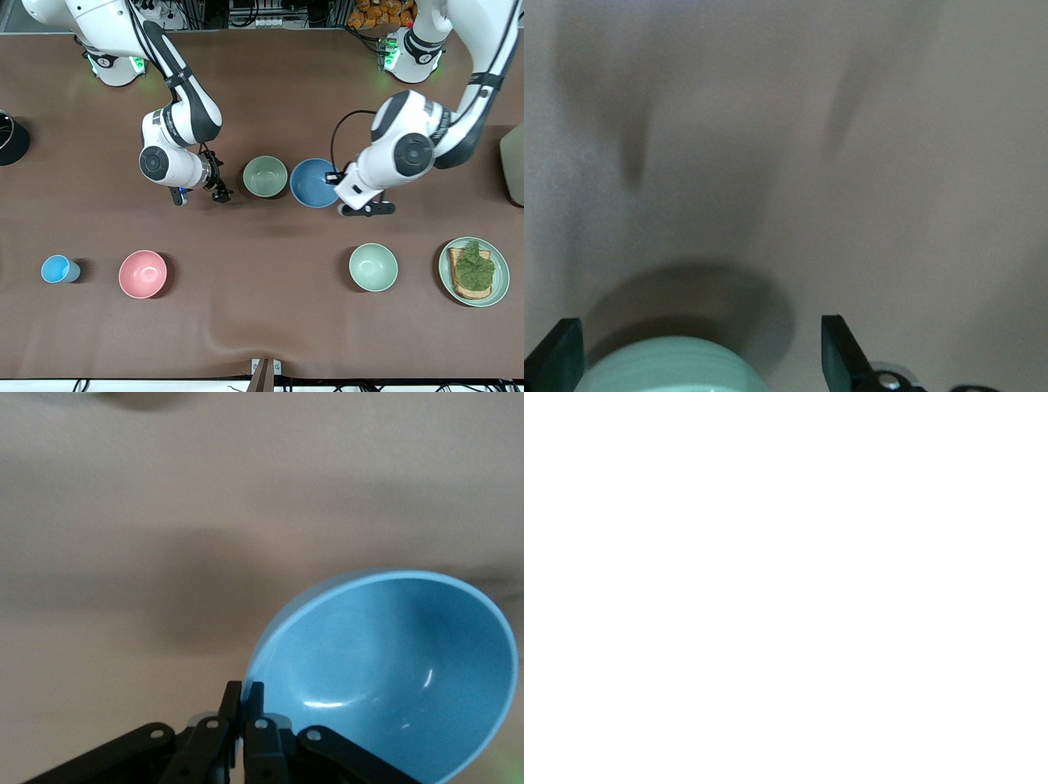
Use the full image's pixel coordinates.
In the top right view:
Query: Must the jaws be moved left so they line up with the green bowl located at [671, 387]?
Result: yes
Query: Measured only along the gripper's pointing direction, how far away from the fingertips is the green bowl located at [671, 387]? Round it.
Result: 0.02 meters
